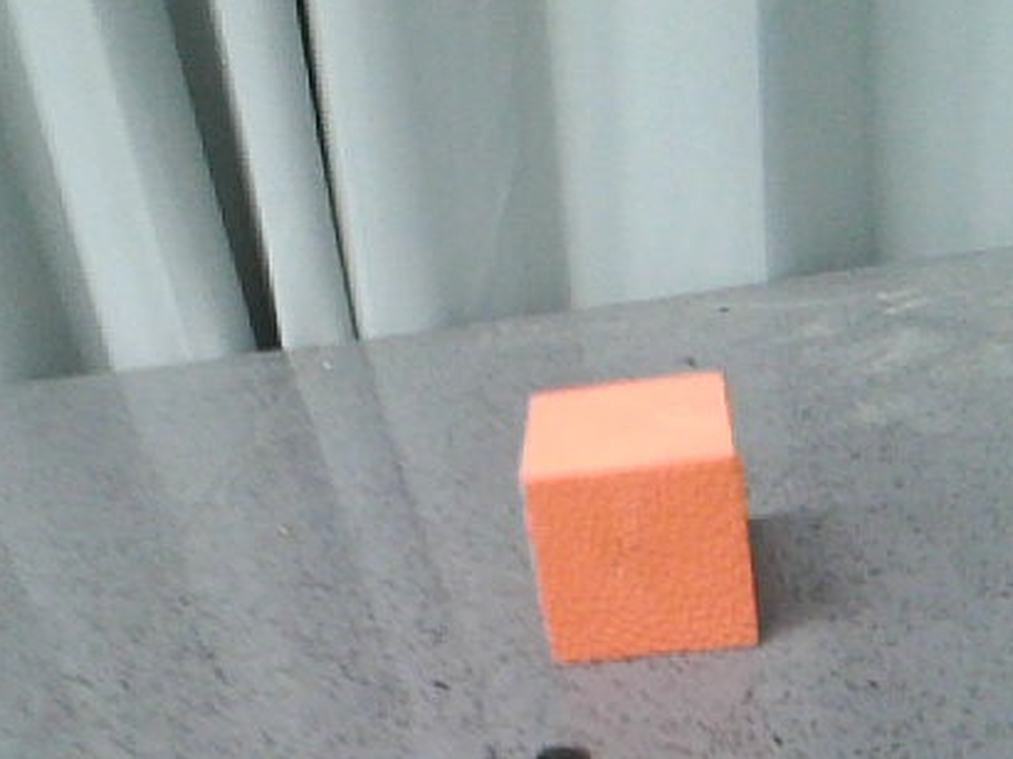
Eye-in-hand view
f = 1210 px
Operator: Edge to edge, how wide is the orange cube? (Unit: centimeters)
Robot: 5.7 centimetres
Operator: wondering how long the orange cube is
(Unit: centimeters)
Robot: 8.3 centimetres
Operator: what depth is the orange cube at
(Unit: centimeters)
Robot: 31.9 centimetres
